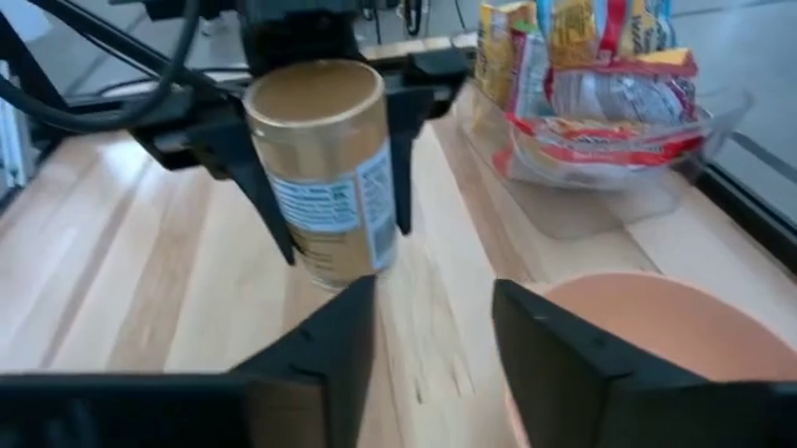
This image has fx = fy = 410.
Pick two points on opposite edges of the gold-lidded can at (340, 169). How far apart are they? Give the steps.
Real size ≈ 5.4 cm
Endpoints: (273, 186), (390, 157)
Size in the image = √((390 − 273)² + (186 − 157)²) = 121 px
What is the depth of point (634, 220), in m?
0.37
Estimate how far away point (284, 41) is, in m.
0.20
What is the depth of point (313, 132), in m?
0.15
